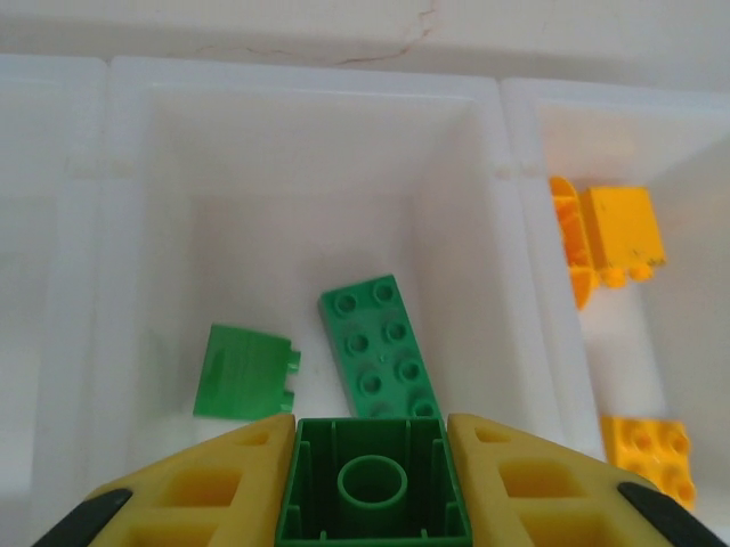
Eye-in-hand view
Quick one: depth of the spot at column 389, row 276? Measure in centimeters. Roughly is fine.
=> 19 cm
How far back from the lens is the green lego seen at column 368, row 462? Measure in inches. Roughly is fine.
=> 3 in
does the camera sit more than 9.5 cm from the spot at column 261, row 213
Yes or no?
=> Yes
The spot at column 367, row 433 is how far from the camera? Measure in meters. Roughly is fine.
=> 0.09 m
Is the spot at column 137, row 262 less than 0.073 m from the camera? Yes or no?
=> No
